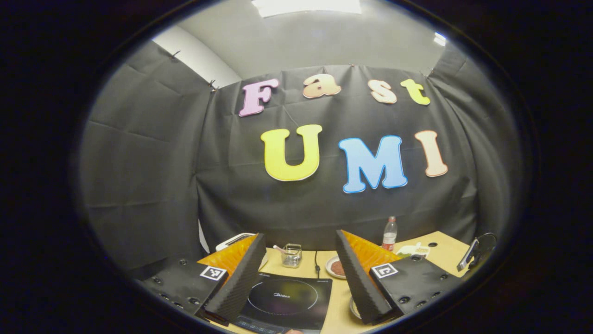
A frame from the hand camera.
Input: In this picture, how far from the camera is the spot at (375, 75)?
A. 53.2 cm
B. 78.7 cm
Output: B.
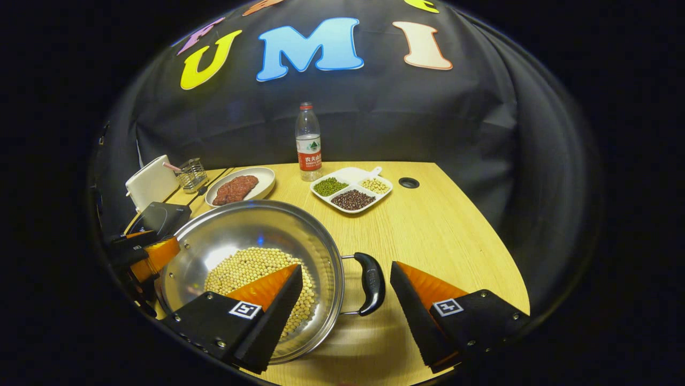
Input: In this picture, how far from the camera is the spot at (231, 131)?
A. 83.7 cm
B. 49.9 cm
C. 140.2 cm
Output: B.
